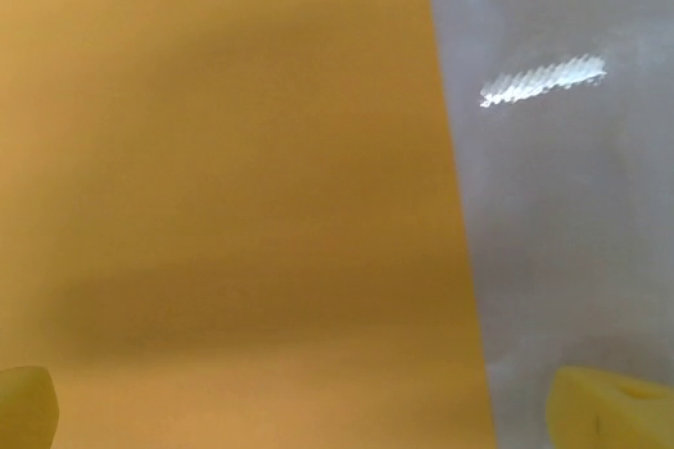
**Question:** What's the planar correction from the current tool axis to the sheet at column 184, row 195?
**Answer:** left: 0.9 inches, up: 1.2 inches

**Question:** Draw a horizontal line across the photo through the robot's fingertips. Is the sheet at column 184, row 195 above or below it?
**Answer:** above

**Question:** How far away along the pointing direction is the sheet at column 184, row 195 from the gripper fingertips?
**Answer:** 0.9 inches

